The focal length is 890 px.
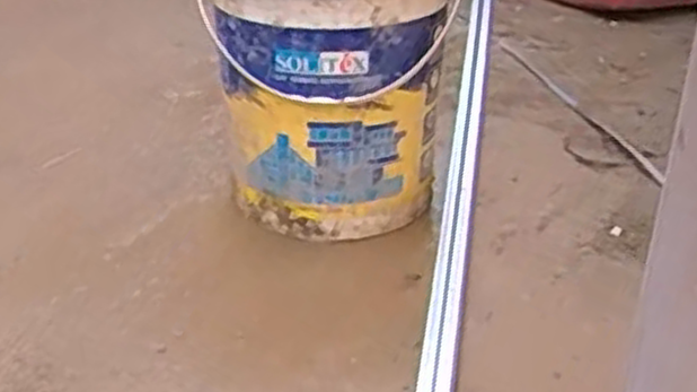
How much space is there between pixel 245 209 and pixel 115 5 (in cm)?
107.5

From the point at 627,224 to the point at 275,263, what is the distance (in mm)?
440

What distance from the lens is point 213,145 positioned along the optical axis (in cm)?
132.1

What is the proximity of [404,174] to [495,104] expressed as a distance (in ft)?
1.462

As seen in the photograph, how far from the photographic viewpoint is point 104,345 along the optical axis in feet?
2.982

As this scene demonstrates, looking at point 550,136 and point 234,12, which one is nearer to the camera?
point 234,12

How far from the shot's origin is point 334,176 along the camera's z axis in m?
1.041

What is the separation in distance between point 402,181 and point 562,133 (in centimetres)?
39.3

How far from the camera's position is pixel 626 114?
4.661ft

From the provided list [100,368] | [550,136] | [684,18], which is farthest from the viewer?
[684,18]

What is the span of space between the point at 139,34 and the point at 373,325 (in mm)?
1112

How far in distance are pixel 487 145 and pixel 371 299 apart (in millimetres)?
446

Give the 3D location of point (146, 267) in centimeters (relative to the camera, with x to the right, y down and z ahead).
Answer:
(-23.6, 8.2, 103.7)

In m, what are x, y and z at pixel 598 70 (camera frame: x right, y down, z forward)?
(0.455, -0.228, 1.619)

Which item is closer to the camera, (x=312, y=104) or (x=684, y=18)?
(x=312, y=104)

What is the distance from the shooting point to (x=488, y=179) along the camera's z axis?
1241 mm

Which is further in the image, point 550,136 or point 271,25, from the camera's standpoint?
point 550,136

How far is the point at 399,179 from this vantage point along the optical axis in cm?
108.8

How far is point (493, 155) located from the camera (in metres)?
1.310

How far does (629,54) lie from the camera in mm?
1655

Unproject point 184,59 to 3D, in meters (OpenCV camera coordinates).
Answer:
(-0.311, -0.258, 1.666)

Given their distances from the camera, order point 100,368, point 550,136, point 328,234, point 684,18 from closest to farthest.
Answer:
point 100,368 < point 328,234 < point 550,136 < point 684,18

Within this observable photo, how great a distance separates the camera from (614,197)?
1.183 m
